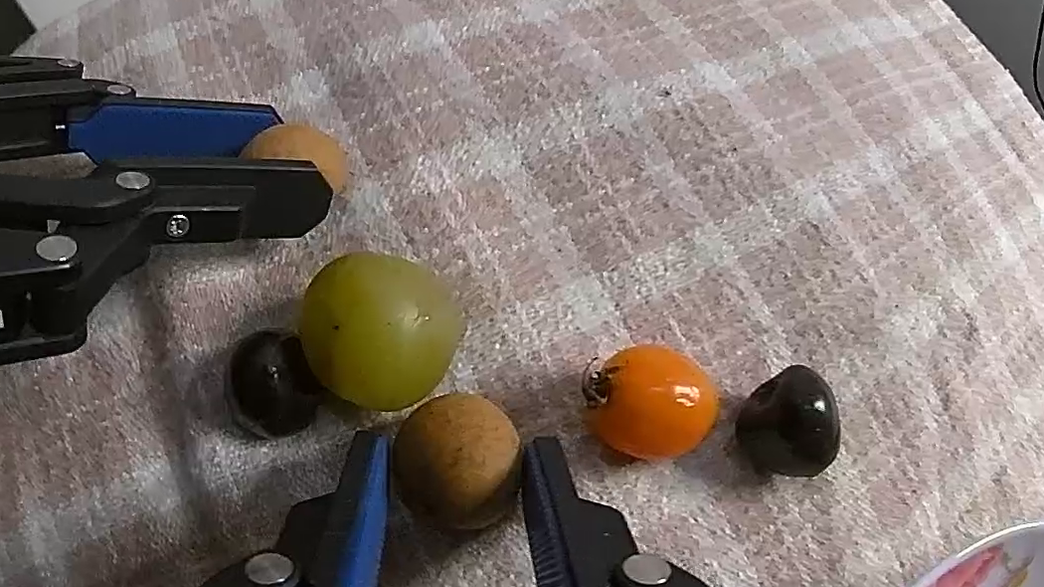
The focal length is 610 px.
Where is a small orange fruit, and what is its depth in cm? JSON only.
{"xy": [651, 399], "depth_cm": 11.7}
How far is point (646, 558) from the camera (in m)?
0.078
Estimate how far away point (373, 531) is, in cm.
9.5
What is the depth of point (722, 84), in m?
0.171
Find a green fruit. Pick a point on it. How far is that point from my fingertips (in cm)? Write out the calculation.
Where the fingertips would meet: pixel (452, 468), depth ≈ 12.9 cm
Green fruit: pixel (381, 322), depth ≈ 11.6 cm
Ahead = object depth − fingertip depth = 11.6 − 12.9 = -1.3 cm
Right of the fingertips ≈ -1.4 cm
Down from the fingertips ≈ -3.2 cm
Straight-line distance = √(ahead² + right² + down²) = √((-1.3)² + (-1.4)² + (-3.2)²) = 3.7 cm
